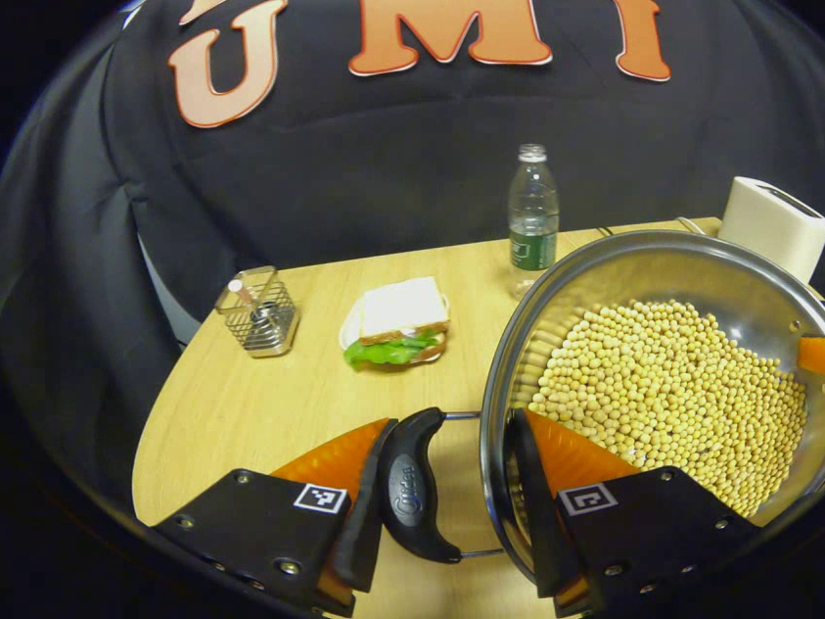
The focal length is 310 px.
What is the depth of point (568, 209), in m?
0.594
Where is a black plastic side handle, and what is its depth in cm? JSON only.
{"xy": [406, 478], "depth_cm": 8.2}
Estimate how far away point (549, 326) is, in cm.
16.8
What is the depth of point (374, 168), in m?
0.518
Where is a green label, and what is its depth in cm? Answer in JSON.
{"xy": [532, 248], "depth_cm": 34.7}
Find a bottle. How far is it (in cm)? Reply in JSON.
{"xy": [532, 189], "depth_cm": 32.0}
